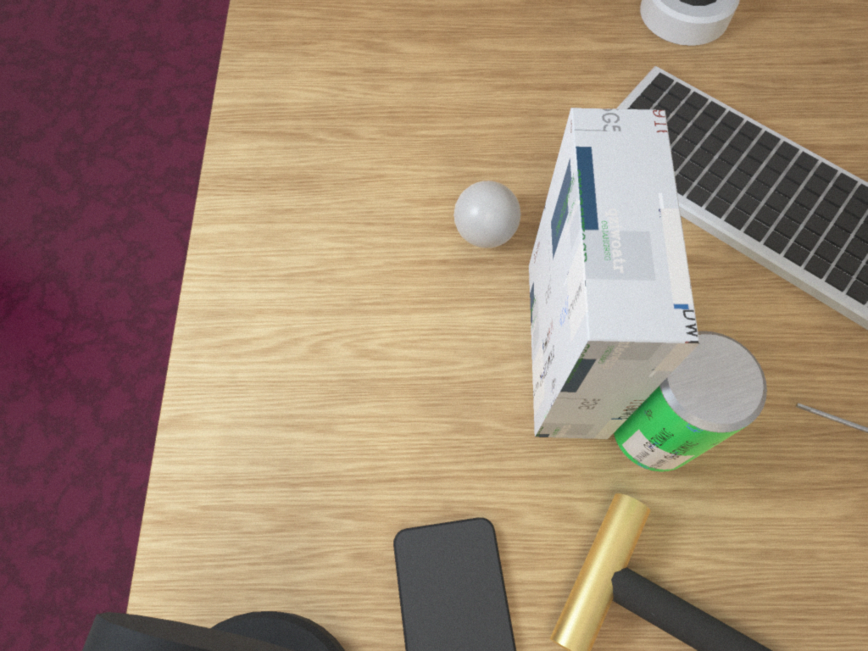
Work out how far the box at <608, 275> is from the camera's viewpoint. In metres, please. Roughly is fine. Reply in plain English.
I'd say 0.35 m.
Distance of the can at <695, 405> from the lens (metres)? Roughly is fine. Reply in plain English.
Somewhere near 0.39 m.
Compute the depth of point <731, 214> in camera coordinates. In metres, please. Roughly is fine. Reply in plain English.
The depth is 0.57 m.
How far does the ball at <487, 214> lie from the point of view of this shot (metres)? Roughly is fine. Reply in plain English.
Its depth is about 0.53 m.
Please verify whether the lens is less than 0.4 m from the keyboard at <765, 194>. (Y/N)
N
I'm wondering how far the can at <695, 405> is from the keyboard at <765, 194>. In metres, please. Roughly is fine. Reply in plain English.
Straight line: 0.29 m.
